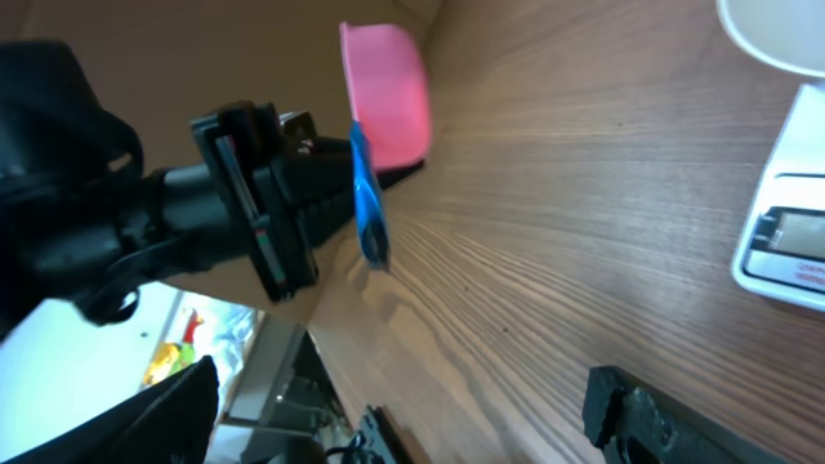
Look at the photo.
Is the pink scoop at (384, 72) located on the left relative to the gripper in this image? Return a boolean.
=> true
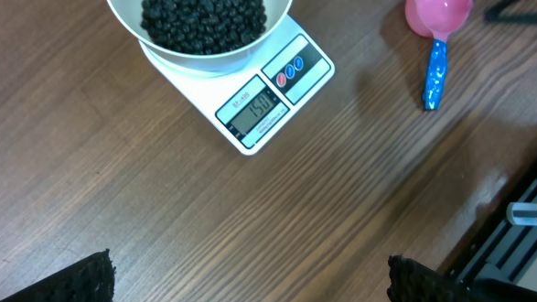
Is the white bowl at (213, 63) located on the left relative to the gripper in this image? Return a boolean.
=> true
